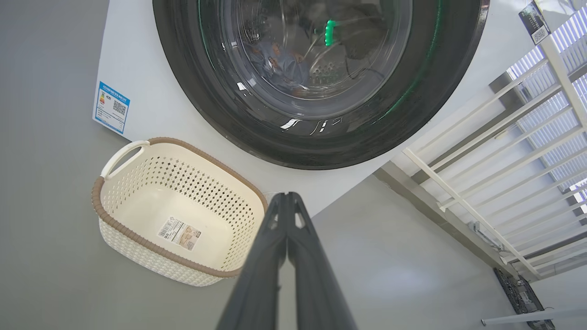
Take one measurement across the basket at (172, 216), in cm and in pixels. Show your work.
Actual size ≈ 23.2 cm
Edge pixels: (147, 267), (204, 153)
Apparent size = sqrt((204 - 147)^2 + (267 - 153)^2) = 127 px
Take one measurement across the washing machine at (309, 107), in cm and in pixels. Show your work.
Actual size ≈ 72.9 cm
Edge pixels: (92, 107), (458, 107)
Apparent size = 458 - 92 = 366 px
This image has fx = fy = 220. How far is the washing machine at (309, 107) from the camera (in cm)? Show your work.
Distance from the camera = focal length * actual size / apparent size = 220 * 72.9 / 366 = 43.8 cm
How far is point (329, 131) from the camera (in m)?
0.405
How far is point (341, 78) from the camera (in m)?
0.401
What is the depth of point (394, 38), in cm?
34.2
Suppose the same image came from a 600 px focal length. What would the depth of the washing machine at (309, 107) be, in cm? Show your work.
Distance from the camera = focal length * actual size / apparent size = 600 * 72.9 / 366 = 119.5 cm
